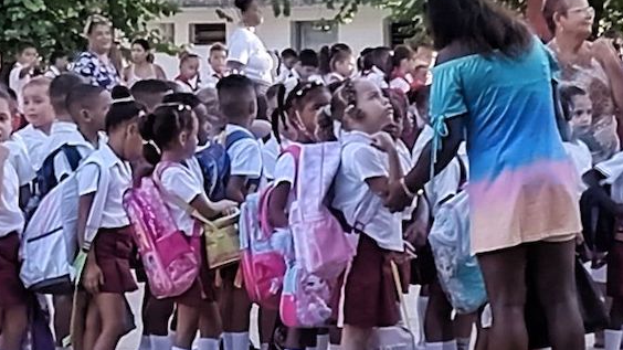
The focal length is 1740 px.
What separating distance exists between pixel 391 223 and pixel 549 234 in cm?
88

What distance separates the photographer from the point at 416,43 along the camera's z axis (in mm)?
19834

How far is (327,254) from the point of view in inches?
285

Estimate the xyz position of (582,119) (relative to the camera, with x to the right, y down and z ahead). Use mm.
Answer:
(1309, -267, 8503)

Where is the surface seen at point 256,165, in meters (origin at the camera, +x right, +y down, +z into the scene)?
(-0.27, -0.05, 8.47)

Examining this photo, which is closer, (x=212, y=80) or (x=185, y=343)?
(x=185, y=343)

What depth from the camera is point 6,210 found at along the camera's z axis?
25.7ft

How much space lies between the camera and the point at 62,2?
21.2m

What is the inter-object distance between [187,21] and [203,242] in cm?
3536

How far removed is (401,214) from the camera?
7.53m

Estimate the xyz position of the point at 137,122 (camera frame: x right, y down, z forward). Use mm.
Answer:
(-796, -243, 7940)

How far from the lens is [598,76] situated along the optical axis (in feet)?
27.1

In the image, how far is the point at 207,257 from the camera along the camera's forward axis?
792 centimetres

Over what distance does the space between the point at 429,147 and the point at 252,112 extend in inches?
86.2

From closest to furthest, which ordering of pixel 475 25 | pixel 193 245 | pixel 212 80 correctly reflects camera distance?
pixel 475 25 < pixel 193 245 < pixel 212 80

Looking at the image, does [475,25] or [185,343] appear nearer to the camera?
[475,25]

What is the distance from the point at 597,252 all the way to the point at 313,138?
70.7 inches

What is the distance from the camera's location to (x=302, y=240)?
730 cm

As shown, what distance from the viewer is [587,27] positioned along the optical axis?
749 cm

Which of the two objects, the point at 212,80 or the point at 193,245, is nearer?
the point at 193,245

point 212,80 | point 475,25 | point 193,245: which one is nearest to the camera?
point 475,25

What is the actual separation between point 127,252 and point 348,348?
127 centimetres

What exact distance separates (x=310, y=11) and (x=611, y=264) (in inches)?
1331
